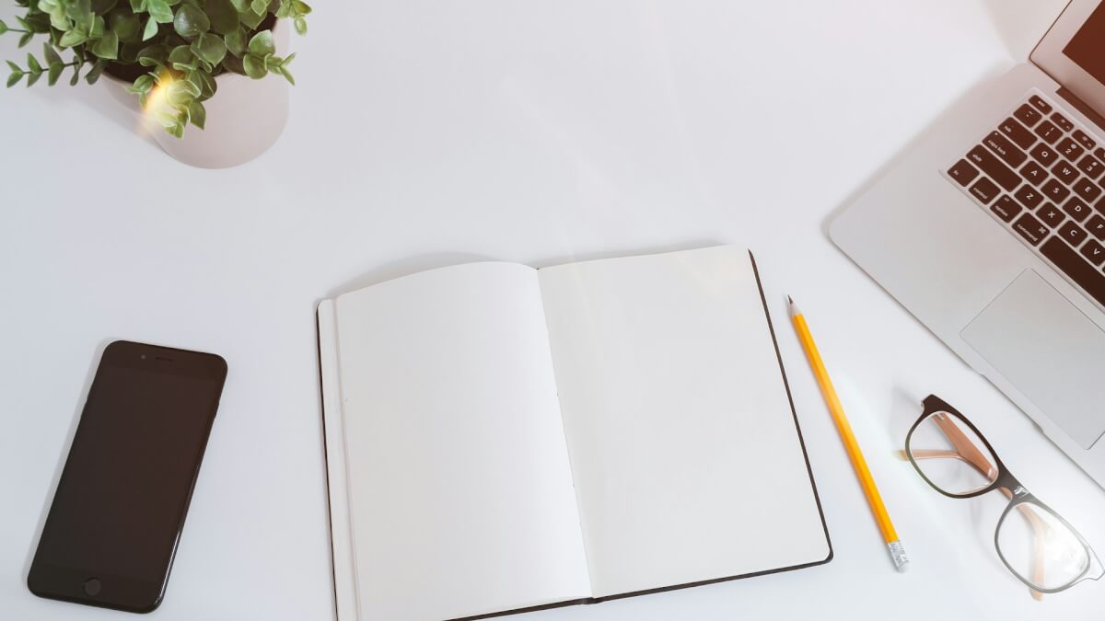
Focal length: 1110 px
In this image, the depth of the yellow pencil located at (849, 440) is roughly 0.668 metres.
In camera coordinates, the blank notebook page located at (678, 422) has a depth of 0.655 metres.
Between the blank notebook page located at (678, 422) and the smartphone located at (128, 477), the distance is 0.318 metres.
The white ceramic pot located at (226, 117) appears at a camera distance of 0.652 metres.
The estimated distance from the notebook cover located at (341, 482) to the white ceramic pot located at (226, 117) is 0.224 metres.
The distance between the camera and the smartphone located at (128, 477) comes out to 0.633 metres.
The segment joining the yellow pencil located at (849, 440) and the point at (601, 210) has a length of 0.212 metres.
